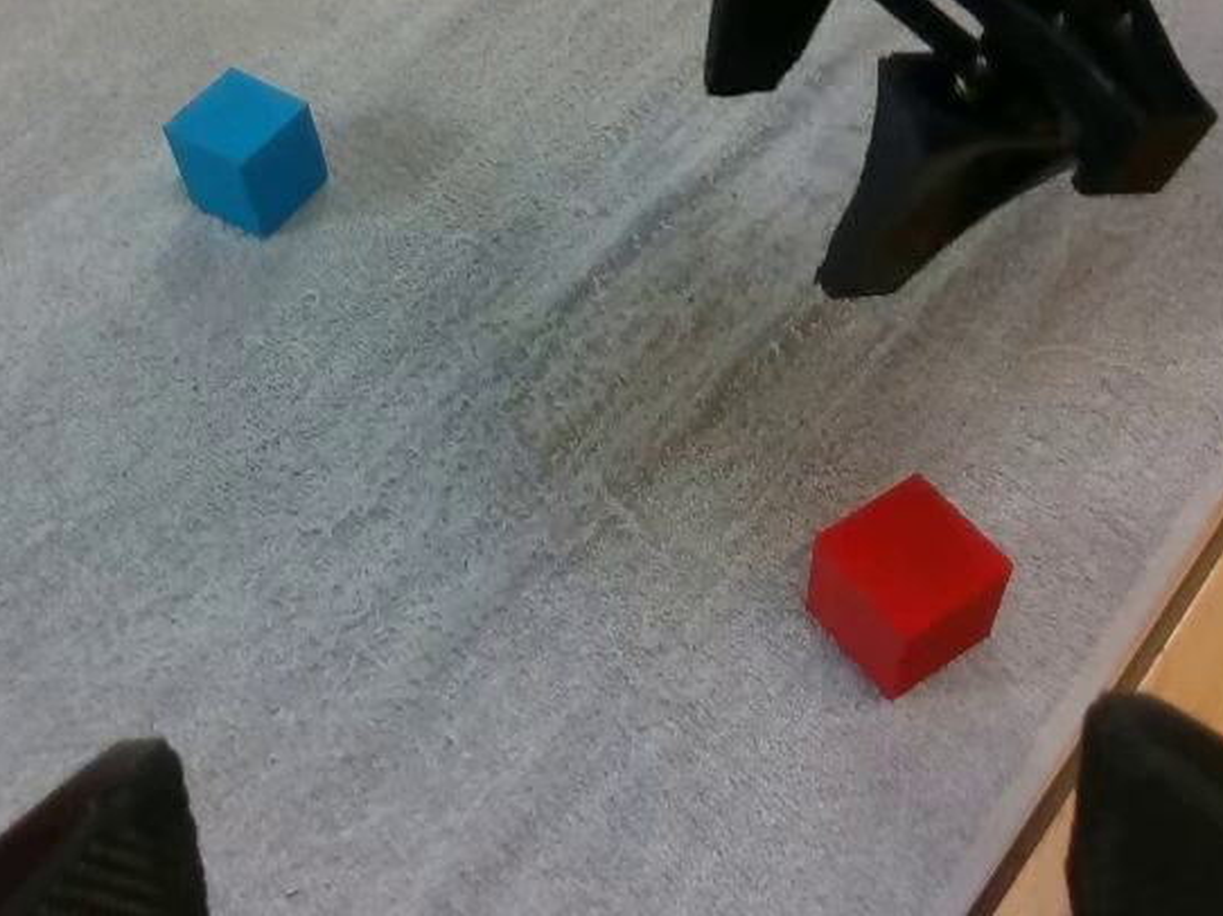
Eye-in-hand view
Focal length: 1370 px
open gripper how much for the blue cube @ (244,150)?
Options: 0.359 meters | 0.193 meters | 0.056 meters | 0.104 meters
0.056 meters

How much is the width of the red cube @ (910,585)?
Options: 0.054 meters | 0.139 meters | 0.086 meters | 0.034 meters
0.054 meters

